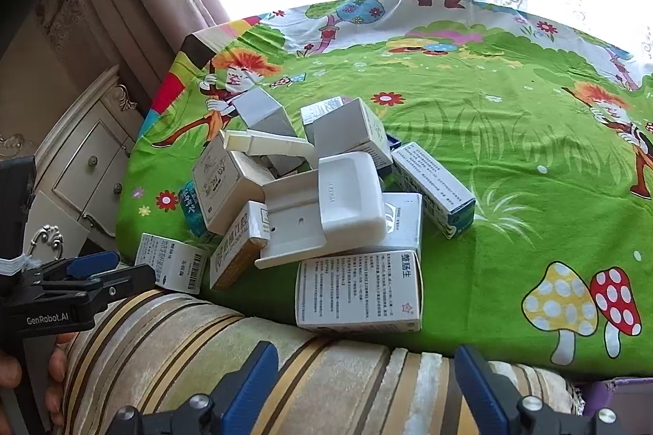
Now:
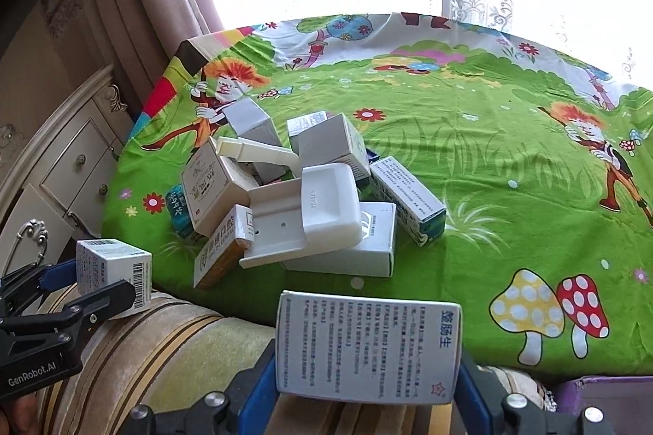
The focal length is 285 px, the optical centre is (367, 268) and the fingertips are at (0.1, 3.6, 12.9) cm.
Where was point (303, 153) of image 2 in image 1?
[319, 142]
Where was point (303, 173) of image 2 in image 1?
[320, 164]
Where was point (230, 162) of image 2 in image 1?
[242, 156]
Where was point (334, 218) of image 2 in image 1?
[355, 213]
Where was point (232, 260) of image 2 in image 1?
[247, 259]
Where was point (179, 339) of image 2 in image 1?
[198, 341]
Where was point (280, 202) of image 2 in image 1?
[297, 195]
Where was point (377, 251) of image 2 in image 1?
[403, 247]
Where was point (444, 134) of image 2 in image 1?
[468, 117]
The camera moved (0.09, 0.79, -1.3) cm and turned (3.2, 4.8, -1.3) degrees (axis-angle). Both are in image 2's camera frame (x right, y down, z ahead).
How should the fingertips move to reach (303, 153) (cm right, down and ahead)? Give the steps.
In image 1: (319, 142)
Lens distortion: small
Corrected for the turn = (319, 142) rotated by (-3.2, -4.8, 1.3) degrees = (298, 157)
Shift in x = 298 − 303 = -5 px, too small to triangulate
Depth by eye ≈ 19.5 cm
Right of the camera ≈ -4.7 cm
Down from the camera ≈ -8.5 cm
Offset = (right, down, depth) − fingertips = (-4.7, -8.5, 19.5) − (0.1, 3.6, 12.9) = (-4.8, -12.1, 6.6) cm
Between the fingers? no
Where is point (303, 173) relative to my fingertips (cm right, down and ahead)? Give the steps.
In image 1: (320, 164)
Lens distortion: small
Corrected for the turn = (320, 164) rotated by (-3.2, -4.8, 1.3) degrees = (298, 179)
Shift in y = 179 − 173 = 6 px, too small to triangulate
Depth by eye ≈ 18.1 cm
Right of the camera ≈ -4.3 cm
Down from the camera ≈ -6.4 cm
Offset = (right, down, depth) − fingertips = (-4.3, -6.4, 18.1) − (0.1, 3.6, 12.9) = (-4.4, -10.0, 5.2) cm
Between the fingers? no
